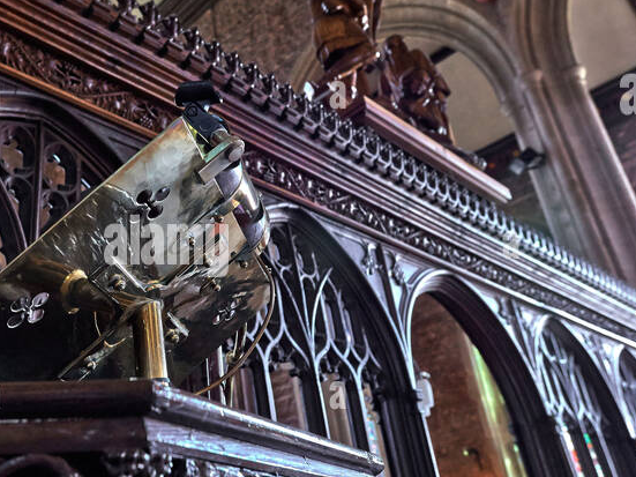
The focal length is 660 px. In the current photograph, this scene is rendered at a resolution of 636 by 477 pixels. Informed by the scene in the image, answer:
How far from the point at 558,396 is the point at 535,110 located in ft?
10.7

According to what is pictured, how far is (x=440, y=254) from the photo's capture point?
3624 mm

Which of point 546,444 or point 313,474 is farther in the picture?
point 546,444

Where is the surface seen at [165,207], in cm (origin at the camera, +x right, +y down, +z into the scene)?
(-20, -4, 85)

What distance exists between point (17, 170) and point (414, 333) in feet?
27.7

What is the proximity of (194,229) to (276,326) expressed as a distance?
1611 millimetres

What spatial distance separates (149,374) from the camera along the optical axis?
83cm

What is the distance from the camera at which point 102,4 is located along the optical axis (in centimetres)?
221

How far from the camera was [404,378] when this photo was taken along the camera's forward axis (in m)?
2.89

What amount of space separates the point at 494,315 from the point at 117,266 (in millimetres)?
3207

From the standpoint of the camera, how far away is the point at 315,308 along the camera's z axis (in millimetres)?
2748

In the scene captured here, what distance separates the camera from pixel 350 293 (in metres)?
3.01

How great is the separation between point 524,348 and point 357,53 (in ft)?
6.49

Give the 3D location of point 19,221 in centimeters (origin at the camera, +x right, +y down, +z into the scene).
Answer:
(-84, -5, 175)

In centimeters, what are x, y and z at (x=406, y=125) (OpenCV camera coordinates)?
(50, -69, 442)

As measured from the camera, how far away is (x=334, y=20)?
4.40m

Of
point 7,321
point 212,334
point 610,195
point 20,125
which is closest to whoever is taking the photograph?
point 7,321

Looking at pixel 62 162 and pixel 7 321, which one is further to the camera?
pixel 62 162

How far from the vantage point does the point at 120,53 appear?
227 cm

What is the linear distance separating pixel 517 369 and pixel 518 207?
15.1 feet

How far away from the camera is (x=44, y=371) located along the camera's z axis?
0.91 m

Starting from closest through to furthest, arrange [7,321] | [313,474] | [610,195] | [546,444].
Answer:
[313,474]
[7,321]
[546,444]
[610,195]

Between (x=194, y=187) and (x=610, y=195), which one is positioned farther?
(x=610, y=195)
